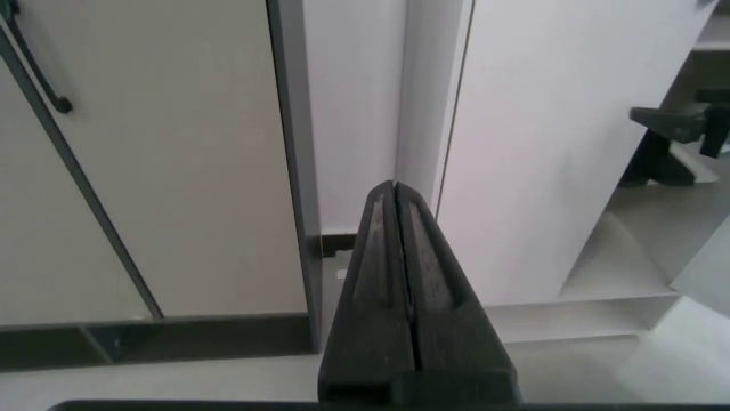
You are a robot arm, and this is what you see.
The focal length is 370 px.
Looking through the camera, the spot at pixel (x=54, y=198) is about 446 millimetres away.
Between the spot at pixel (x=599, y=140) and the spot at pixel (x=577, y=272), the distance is 335 millimetres.
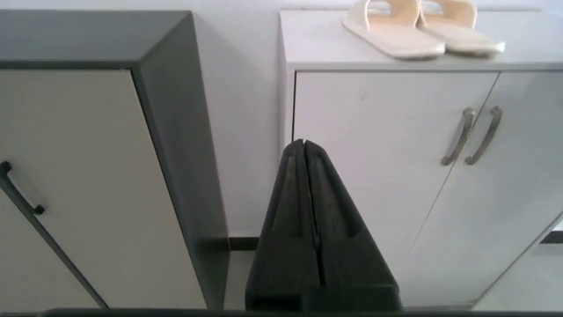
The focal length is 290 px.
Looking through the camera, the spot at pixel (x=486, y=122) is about 405 millimetres away.
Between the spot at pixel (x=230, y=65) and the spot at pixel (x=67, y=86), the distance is 329 millimetres.
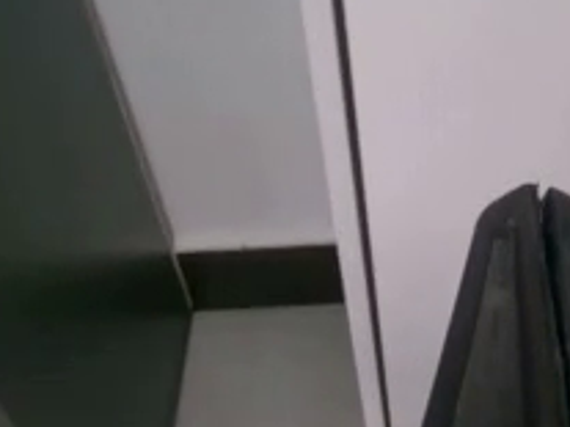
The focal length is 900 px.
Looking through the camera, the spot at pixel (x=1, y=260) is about 472 millimetres away.
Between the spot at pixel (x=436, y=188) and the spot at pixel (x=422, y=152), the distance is 19 millimetres.
